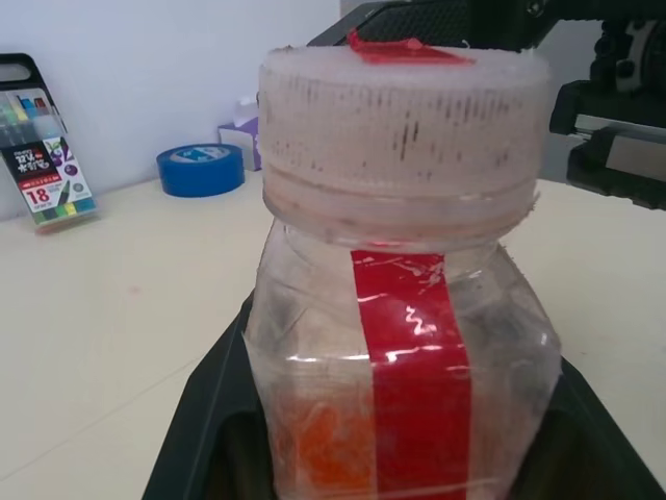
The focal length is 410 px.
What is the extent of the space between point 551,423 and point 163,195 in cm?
59.0

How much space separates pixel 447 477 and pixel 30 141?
1.856 feet

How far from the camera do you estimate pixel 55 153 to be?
47.5 centimetres

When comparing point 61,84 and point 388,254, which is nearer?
point 388,254

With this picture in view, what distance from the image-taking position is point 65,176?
1.566 ft

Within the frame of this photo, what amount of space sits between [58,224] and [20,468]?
0.357 meters

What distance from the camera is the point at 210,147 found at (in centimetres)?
63.2

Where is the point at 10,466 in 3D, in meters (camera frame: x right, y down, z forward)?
(-0.172, 0.115, 0.217)

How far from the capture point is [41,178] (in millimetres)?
461

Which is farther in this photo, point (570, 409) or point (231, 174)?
point (231, 174)

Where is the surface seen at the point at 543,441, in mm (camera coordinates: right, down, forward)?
(32, 30, 63)

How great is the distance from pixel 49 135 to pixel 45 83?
0.224 ft

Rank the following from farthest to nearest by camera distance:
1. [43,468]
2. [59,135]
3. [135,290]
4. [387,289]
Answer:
[59,135] → [135,290] → [43,468] → [387,289]

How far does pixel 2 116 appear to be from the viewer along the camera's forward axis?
45.6 cm

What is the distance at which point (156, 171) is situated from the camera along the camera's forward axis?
2.081ft

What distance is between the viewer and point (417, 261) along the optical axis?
0.061m

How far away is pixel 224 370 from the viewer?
0.216 ft
